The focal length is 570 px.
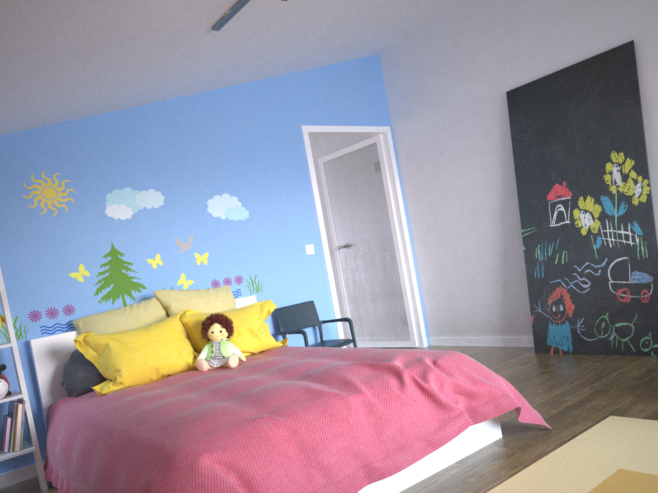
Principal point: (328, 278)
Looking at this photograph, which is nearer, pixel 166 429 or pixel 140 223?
pixel 166 429

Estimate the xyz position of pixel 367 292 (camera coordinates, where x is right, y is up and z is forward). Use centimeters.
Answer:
(39, -15, 586)

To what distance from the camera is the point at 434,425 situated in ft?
7.53

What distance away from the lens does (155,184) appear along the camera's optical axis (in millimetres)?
3979

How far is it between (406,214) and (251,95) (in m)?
1.85

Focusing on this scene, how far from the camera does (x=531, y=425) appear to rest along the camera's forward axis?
276 cm

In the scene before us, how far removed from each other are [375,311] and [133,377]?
3.14 meters

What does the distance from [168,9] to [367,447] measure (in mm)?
2032

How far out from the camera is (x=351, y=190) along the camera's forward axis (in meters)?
5.82

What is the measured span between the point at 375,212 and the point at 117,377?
3.23 m

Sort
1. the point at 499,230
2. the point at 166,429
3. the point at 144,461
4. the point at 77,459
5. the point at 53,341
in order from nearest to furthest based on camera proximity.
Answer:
1. the point at 144,461
2. the point at 166,429
3. the point at 77,459
4. the point at 53,341
5. the point at 499,230

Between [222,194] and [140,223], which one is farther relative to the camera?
[222,194]

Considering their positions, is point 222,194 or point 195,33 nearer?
point 195,33

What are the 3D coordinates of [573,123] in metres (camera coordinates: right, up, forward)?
(1.71, 1.08, 3.97)

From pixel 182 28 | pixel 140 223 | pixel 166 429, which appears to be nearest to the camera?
pixel 166 429

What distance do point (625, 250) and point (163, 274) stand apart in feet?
10.2

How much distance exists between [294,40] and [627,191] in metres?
2.40

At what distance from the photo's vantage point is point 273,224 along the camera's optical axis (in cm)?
454

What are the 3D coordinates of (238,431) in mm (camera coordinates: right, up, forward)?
(-315, -534, 1973)

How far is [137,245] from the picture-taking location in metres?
3.87

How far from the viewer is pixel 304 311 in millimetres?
4574

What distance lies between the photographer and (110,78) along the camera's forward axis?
10.3 feet

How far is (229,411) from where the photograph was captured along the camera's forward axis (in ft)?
7.07
